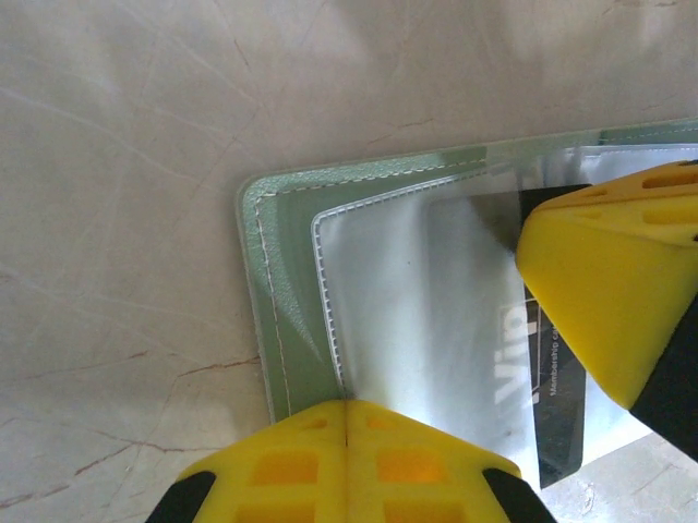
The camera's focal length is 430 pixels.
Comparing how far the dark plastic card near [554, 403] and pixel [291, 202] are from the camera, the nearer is pixel [291, 202].
